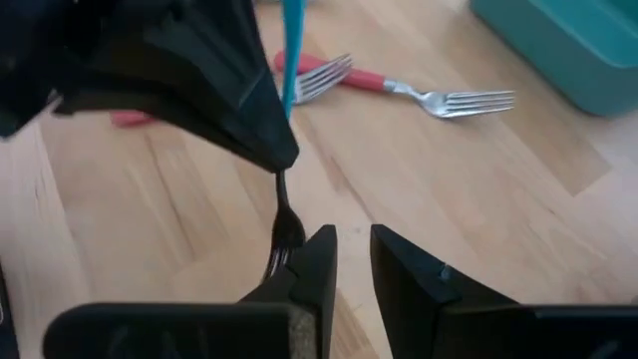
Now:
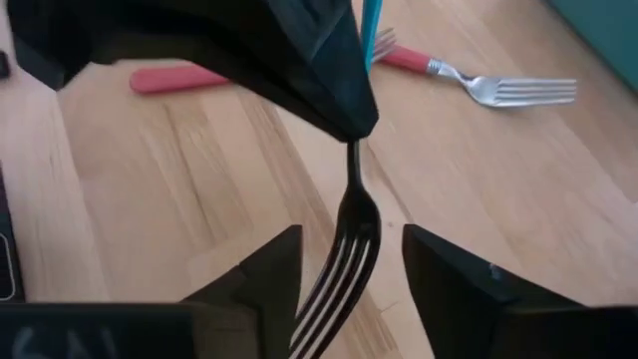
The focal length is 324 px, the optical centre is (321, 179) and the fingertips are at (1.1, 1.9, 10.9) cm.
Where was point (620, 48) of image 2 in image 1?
[548, 60]
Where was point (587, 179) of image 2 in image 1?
[532, 176]
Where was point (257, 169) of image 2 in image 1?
[232, 187]
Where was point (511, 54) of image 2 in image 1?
[459, 70]
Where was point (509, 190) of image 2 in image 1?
[463, 190]
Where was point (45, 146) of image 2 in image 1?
[30, 181]
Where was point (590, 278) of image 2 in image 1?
[541, 265]
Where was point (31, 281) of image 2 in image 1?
[18, 307]
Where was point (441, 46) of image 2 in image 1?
[396, 66]
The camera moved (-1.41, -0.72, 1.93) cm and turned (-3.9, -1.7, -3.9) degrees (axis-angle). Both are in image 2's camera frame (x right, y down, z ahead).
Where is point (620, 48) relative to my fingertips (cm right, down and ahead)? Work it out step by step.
Same point in image 1: (548, 60)
Lens distortion: small
Corrected for the turn = (548, 60) rotated by (3.9, 1.7, 3.9) degrees = (578, 48)
Shift in x = 578 - 620 = -42 px
Pixels from centre = 578 - 321 = 257 px
Depth = (focal length * move right - pixels from centre * move ahead) / shift = (324 * (-1.41) - 257 * 1.93) / (-42) = (-456.84 - 496.01) / (-42) = -952.85 / (-42) = 22.7 cm
Right of the camera: about 21.2 cm
Down from the camera: about -9.3 cm
From the fingertips = (right, down, depth) - fingertips = (21.2, -9.3, 22.7) - (1.1, 1.9, 10.9) = (20.1, -11.2, 11.8) cm
Would the fingertips close on that exact spot? no
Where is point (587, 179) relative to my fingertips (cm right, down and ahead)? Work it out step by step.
Same point in image 1: (532, 176)
Lens distortion: small
Corrected for the turn = (532, 176) rotated by (3.9, 1.7, 3.9) degrees = (547, 169)
Shift in x = 547 - 587 = -40 px
Pixels from centre = 547 - 321 = 226 px
Depth = (focal length * move right - pixels from centre * move ahead) / shift = (324 * (-1.41) - 226 * 1.93) / (-40) = (-456.84 - 436.18) / (-40) = -893.02 / (-40) = 22.3 cm
Right of the camera: about 18.6 cm
Down from the camera: about 0.0 cm
From the fingertips = (right, down, depth) - fingertips = (18.6, 0.0, 22.3) - (1.1, 1.9, 10.9) = (17.5, -1.9, 11.4) cm
Would the fingertips close on that exact spot? no
